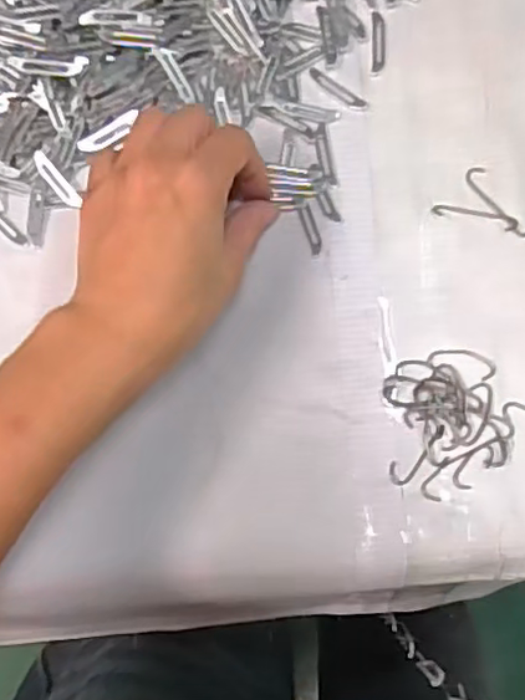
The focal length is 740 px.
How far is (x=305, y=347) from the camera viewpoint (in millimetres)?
373

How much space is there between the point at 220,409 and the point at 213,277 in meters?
0.071

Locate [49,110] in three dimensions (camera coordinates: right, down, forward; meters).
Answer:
(-0.102, -0.111, 0.384)

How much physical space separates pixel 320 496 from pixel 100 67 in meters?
0.232

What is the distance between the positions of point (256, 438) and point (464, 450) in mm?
102

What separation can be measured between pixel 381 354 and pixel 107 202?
5.76 inches

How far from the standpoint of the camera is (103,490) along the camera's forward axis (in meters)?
0.346

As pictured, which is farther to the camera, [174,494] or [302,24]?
[302,24]

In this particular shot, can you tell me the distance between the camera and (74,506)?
13.47 inches

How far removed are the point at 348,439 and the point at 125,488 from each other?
0.111 meters

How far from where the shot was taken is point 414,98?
0.403m

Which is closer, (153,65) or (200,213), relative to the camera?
(200,213)

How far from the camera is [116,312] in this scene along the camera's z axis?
30.8cm

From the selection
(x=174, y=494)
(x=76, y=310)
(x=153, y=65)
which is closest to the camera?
(x=76, y=310)

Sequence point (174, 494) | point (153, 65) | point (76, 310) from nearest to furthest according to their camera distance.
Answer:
point (76, 310) < point (174, 494) < point (153, 65)

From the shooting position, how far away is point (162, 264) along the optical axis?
1.017 feet

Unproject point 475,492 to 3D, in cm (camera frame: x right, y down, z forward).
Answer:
(10.5, 7.1, 35.6)

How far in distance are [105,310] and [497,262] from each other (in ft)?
0.646

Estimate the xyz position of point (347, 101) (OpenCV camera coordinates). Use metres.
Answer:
(0.043, -0.121, 0.402)

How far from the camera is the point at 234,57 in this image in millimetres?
400

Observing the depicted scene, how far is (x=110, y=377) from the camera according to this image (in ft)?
0.973

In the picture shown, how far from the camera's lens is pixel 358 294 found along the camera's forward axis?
0.380 meters

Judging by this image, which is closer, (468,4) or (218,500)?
(218,500)
